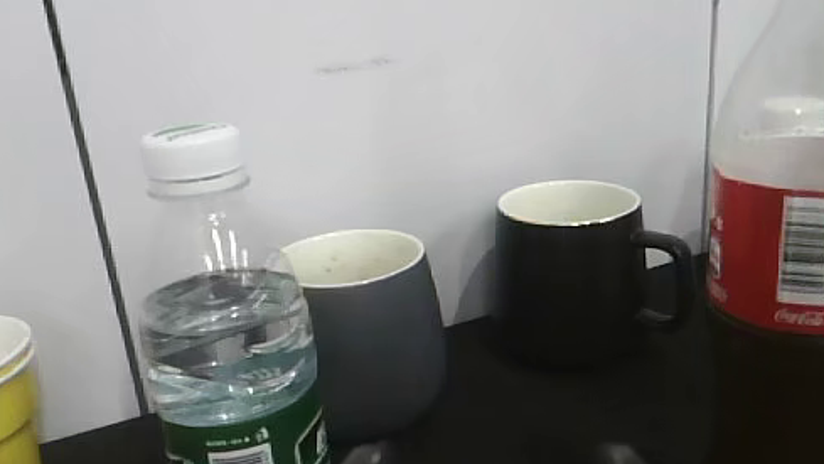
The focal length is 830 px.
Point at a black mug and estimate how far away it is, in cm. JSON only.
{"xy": [572, 238], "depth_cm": 41.0}
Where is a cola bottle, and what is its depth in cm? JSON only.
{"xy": [823, 140], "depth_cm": 22.2}
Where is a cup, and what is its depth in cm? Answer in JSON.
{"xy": [373, 356], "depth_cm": 37.4}
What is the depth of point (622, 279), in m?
0.421
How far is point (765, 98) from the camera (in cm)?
23.2
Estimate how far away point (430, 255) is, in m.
0.490
